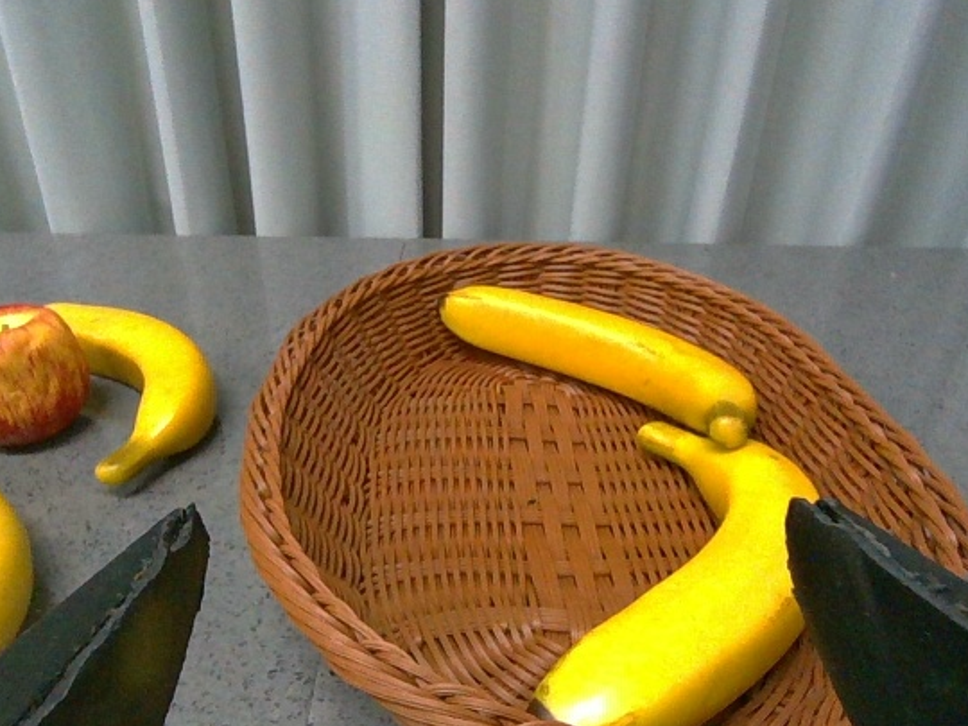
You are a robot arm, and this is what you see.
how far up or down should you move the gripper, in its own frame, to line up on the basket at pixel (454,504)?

The gripper should go 14.8 cm down.

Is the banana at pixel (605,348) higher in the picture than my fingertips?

Yes.

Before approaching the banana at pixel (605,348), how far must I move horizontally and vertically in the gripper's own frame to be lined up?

Move the gripper 9.1 cm right and 11.3 cm down.

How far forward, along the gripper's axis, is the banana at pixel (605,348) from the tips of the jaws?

25.8 cm from the fingertips.

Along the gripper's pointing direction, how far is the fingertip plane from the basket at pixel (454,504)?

Roughly 17.4 cm.

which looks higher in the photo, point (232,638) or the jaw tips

In the photo, the jaw tips appear higher than point (232,638).

